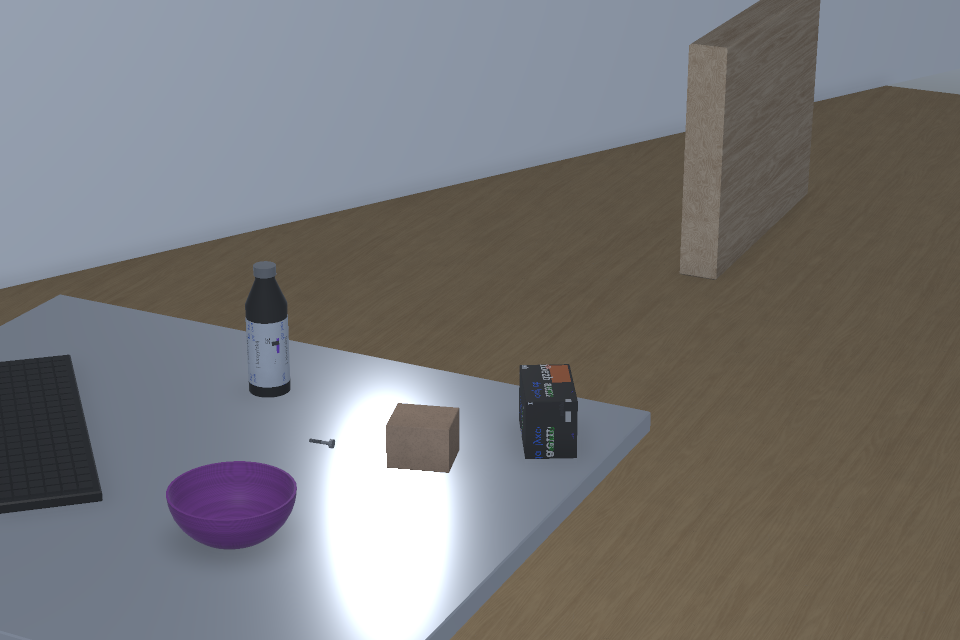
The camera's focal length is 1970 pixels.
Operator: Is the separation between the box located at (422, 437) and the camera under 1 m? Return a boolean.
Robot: False
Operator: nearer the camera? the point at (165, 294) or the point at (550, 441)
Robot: The point at (550, 441)
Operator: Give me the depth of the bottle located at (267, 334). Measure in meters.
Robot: 2.60 m
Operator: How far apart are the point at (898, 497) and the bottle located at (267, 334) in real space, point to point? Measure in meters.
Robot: 1.71 m
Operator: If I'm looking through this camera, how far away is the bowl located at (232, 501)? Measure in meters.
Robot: 2.32 m
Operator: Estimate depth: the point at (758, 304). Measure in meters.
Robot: 4.81 m
